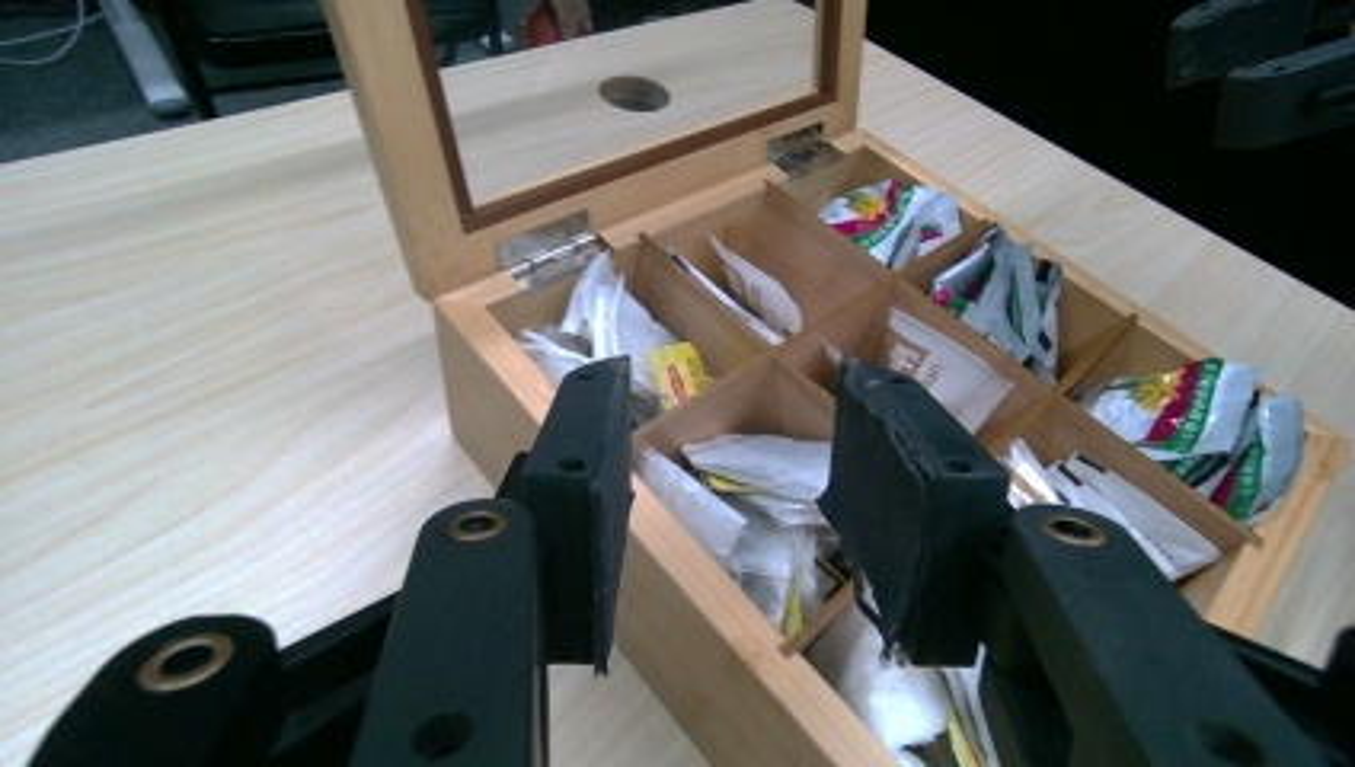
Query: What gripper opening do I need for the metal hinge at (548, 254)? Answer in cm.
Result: 2 centimetres
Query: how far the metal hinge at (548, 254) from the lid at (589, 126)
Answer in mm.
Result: 49 millimetres
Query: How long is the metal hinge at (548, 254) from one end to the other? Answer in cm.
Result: 4 centimetres
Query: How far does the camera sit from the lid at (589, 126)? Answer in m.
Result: 0.25 metres
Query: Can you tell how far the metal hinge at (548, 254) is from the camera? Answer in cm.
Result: 25 centimetres
